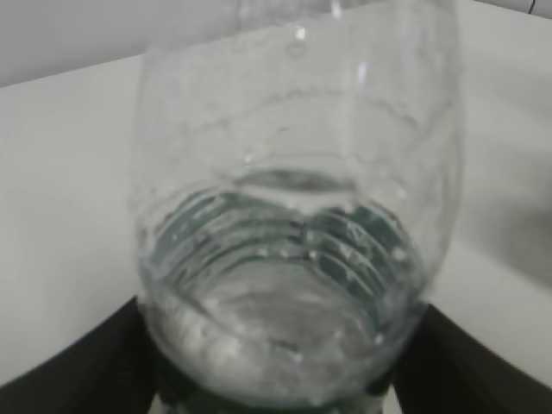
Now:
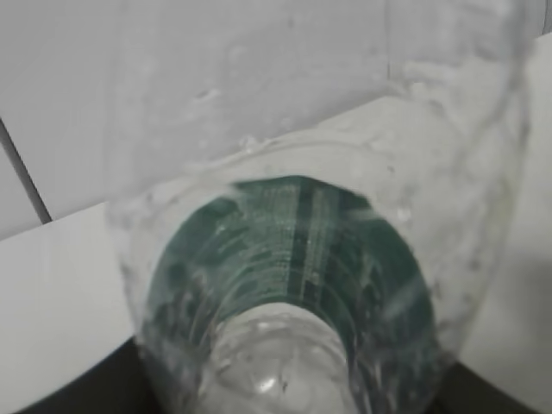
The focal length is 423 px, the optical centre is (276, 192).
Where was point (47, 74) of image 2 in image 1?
out of view
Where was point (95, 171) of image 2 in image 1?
out of view
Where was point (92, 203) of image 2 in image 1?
out of view
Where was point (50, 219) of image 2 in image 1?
out of view
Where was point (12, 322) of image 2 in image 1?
out of view
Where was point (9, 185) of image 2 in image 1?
out of view
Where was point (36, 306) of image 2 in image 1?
out of view
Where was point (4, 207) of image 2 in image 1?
out of view
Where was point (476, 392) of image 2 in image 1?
on the gripper
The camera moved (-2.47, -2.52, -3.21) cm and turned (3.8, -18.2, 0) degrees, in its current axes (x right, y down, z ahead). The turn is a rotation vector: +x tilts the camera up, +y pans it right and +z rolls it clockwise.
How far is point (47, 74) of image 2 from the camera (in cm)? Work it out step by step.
Same point in image 1: out of view, so can't triangulate
Depth by eye ≈ 32.0 cm
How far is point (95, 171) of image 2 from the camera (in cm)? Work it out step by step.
Same point in image 1: out of view, so can't triangulate
Depth by eye ≈ 37.0 cm
